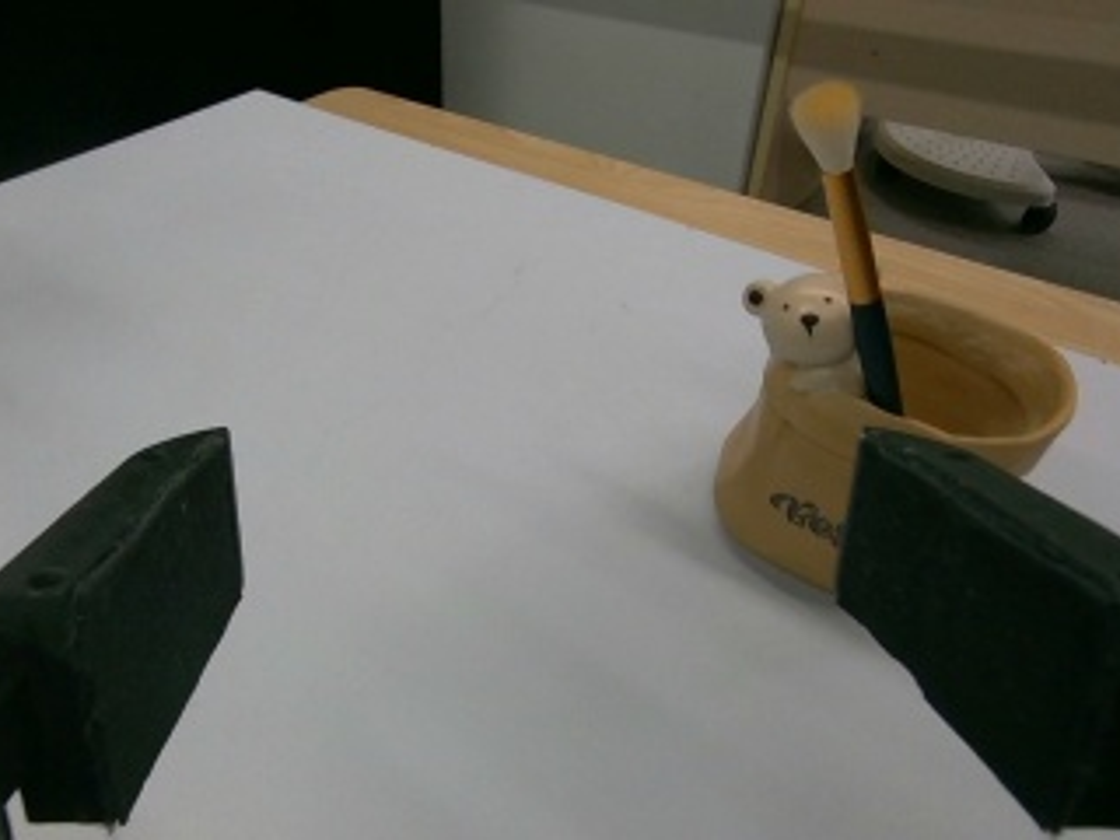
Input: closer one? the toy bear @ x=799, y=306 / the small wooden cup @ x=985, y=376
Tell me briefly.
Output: The toy bear.
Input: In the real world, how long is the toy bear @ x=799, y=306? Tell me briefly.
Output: Probably 3.0 cm.
